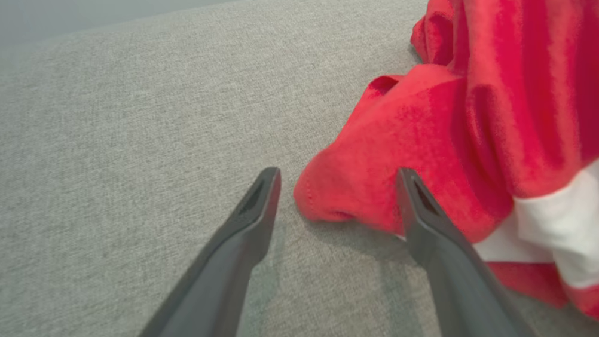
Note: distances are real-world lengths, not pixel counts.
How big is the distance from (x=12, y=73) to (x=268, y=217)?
23.8 cm

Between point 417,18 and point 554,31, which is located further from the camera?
point 417,18

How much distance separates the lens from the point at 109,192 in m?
0.143

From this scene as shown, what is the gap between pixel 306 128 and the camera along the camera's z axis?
0.529ft

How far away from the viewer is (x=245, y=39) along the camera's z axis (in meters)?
0.218

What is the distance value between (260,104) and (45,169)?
113 mm

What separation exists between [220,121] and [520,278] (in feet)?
0.518

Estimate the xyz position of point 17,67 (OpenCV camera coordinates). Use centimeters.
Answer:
(-20.0, -7.2, 21.3)

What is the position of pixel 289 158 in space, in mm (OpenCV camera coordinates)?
(-5, -5, 150)

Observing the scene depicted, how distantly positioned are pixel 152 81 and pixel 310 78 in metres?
0.100

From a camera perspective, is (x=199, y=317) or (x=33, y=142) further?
(x=33, y=142)

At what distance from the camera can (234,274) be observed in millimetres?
72

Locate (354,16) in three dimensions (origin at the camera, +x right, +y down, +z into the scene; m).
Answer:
(0.045, -0.126, 0.236)

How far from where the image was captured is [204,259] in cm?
7.3

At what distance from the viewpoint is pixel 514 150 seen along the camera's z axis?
0.079m

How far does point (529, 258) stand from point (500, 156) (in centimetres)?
4.7

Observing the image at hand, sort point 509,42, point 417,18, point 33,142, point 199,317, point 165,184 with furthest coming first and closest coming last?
point 417,18 → point 33,142 → point 165,184 → point 509,42 → point 199,317

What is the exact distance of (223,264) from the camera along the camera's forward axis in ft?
0.236

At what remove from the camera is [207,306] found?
0.064 meters

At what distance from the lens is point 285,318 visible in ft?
0.362

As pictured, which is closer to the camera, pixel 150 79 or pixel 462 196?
pixel 462 196

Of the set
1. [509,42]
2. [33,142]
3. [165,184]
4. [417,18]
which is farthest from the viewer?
[417,18]

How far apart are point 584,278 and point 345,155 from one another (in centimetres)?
8.2
